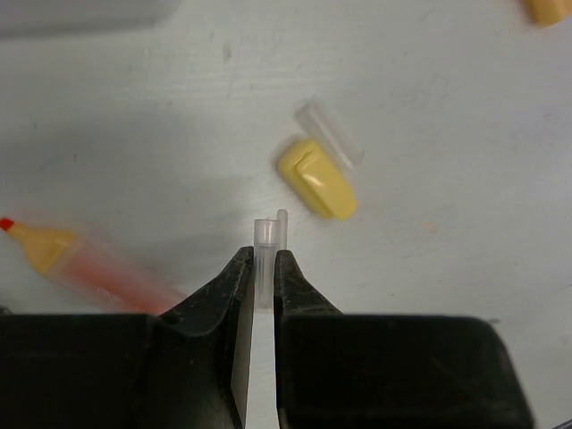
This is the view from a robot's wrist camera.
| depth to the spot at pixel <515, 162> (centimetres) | 23.5 |
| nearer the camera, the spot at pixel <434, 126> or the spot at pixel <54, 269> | spot at pixel <54, 269> |
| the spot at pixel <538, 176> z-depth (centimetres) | 24.6 |
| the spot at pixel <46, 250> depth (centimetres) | 14.9 |
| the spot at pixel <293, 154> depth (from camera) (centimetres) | 17.3 |
